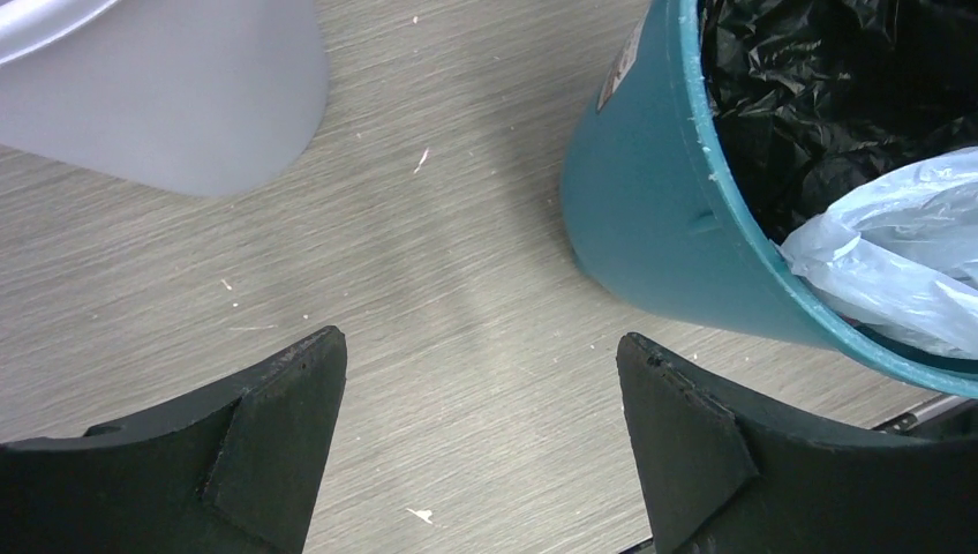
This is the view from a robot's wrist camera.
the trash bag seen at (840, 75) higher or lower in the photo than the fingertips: Higher.
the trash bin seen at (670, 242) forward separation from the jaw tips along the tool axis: 7.3 centimetres.
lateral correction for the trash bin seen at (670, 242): Right.
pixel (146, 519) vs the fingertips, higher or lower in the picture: Lower.
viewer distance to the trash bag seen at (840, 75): 22.0 centimetres.
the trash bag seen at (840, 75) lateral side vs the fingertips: Right.
